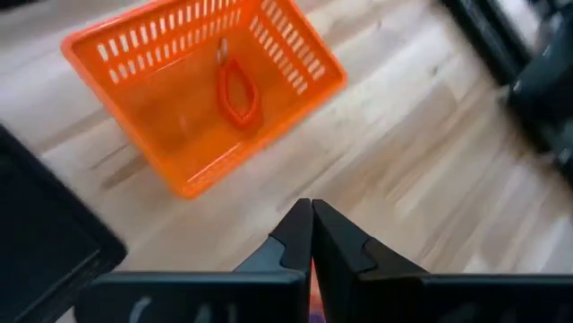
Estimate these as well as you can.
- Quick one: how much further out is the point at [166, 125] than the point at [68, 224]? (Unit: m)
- The depth gap between the point at [68, 224] and the farther point at [166, 125] is 0.035 m.
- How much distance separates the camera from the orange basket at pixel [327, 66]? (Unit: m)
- The distance from the camera to the orange basket at pixel [327, 66] is 0.232 m.
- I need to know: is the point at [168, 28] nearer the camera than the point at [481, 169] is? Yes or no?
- yes
